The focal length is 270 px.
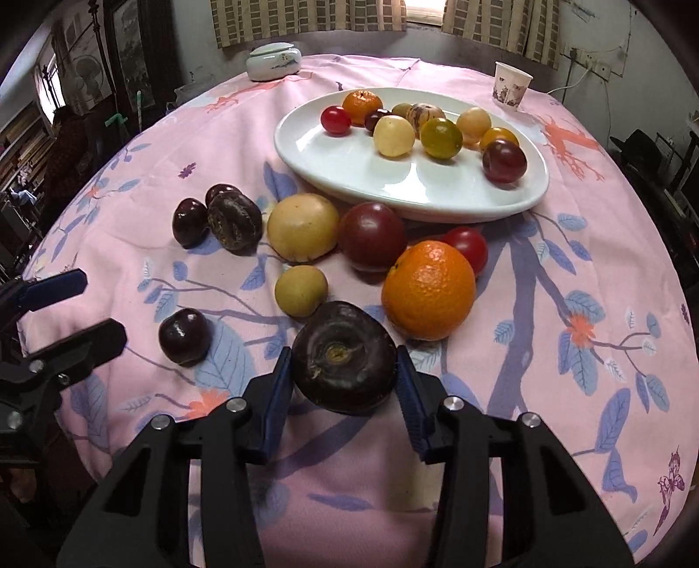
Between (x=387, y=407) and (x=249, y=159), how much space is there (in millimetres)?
250

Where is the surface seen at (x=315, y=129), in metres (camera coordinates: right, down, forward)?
(-0.032, -0.163, 0.246)

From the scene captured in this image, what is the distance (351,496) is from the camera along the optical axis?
88 millimetres

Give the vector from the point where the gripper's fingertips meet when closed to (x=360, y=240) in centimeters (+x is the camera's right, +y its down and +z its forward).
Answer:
(0.6, -5.9, 0.5)

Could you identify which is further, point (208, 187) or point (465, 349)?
point (208, 187)

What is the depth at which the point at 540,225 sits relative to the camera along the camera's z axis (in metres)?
0.174

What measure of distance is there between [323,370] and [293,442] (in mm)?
40

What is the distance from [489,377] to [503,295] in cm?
5.4

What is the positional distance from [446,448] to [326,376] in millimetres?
53

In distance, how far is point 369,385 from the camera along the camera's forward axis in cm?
9.7

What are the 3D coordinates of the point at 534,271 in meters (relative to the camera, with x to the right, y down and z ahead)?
(0.130, -0.009, 0.152)

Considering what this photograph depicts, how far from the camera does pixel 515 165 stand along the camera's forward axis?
0.551 ft

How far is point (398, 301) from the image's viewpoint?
11.6 centimetres

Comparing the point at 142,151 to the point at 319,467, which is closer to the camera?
the point at 319,467

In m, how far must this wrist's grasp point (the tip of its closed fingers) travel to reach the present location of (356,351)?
0.027

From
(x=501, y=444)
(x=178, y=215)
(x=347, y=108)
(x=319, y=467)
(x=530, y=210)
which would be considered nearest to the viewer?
(x=501, y=444)

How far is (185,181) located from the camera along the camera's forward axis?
0.236 metres

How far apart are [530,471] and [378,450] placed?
7.2cm

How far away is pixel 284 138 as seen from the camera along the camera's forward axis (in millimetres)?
205

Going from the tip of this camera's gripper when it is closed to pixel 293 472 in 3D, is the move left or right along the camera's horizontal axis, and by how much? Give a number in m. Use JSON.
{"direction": "left", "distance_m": 0.024}

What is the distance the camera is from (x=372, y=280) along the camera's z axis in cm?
15.4

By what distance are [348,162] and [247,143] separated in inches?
5.39

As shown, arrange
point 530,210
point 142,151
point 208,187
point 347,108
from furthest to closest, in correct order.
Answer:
1. point 142,151
2. point 347,108
3. point 208,187
4. point 530,210

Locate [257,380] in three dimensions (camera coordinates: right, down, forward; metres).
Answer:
(-0.033, 0.036, 0.093)

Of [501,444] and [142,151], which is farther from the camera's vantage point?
[142,151]

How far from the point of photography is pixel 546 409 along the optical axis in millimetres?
103

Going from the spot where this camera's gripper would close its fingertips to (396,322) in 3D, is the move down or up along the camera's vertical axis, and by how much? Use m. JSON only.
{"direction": "up", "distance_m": 0.019}
